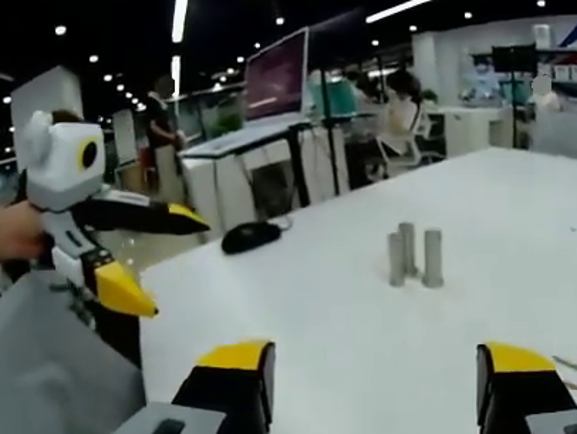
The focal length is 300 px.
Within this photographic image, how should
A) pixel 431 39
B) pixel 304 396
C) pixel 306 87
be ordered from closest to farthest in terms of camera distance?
pixel 304 396, pixel 306 87, pixel 431 39

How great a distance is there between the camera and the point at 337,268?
1.296 ft

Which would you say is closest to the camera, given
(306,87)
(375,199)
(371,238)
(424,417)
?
(424,417)

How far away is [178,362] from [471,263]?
362 mm

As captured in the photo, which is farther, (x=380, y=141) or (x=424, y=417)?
(x=380, y=141)

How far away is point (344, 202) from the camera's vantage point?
631 millimetres

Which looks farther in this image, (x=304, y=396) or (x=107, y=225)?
(x=107, y=225)

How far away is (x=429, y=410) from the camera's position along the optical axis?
0.552ft

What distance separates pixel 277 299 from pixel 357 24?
6.111ft

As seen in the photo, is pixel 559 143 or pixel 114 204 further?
pixel 559 143

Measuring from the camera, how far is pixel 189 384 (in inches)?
3.09

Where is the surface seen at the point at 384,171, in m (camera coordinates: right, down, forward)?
(0.802, -0.389, 2.437)

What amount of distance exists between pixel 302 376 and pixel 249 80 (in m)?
0.900

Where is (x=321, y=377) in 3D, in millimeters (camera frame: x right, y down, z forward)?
(22, 136, 230)

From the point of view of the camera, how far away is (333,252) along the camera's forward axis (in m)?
0.437

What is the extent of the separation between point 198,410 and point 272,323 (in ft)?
0.848

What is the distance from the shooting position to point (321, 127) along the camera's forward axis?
2.113 metres

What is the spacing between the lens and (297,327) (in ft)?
0.987

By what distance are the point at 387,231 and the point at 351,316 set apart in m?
0.207

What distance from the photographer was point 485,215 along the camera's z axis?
1.406ft

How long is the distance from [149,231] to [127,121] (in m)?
5.800

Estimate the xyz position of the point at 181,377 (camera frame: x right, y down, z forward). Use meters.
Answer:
(-0.117, 0.156, 0.260)

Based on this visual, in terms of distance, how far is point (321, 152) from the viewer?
212.5cm
